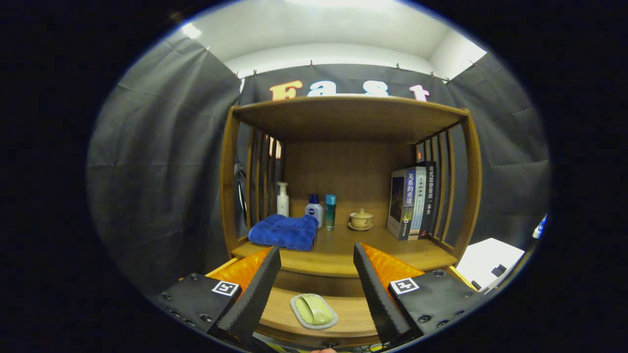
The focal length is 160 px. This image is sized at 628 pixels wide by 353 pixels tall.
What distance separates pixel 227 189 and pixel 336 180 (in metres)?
0.42

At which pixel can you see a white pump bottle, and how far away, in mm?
(282,199), 580 mm

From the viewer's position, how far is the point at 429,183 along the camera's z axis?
392 mm

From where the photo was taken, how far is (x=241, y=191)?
116.6 cm

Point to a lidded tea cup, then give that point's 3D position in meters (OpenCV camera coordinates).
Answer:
[361,219], at (0.152, 0.145, 0.524)

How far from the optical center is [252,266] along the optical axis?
10.1cm

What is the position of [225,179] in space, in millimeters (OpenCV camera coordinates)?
(-207, -10, 320)

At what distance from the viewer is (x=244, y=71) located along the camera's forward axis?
3.609 ft

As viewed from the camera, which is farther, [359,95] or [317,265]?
[317,265]

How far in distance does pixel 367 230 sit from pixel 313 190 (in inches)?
11.12

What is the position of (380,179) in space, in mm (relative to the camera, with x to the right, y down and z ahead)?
(250, -17, 599)

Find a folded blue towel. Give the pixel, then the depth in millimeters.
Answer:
(284, 232), 375 millimeters

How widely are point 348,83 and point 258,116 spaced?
1020 millimetres

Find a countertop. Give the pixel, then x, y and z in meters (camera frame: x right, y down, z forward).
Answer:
[343,255], at (0.064, 0.203, 0.354)

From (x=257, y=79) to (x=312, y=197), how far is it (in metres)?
1.37

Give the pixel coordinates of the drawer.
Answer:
(282, 314)

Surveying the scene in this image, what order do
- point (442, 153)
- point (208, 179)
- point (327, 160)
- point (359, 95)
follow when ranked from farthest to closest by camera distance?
point (208, 179), point (327, 160), point (442, 153), point (359, 95)

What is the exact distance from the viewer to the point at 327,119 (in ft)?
1.30

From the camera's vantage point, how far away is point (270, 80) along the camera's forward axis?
1087mm

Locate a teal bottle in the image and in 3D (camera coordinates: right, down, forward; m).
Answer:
[331,212], at (0.050, 0.118, 0.561)

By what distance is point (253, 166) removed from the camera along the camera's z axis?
46.2 cm

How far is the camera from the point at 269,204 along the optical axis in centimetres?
54.5

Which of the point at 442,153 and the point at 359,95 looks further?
the point at 442,153
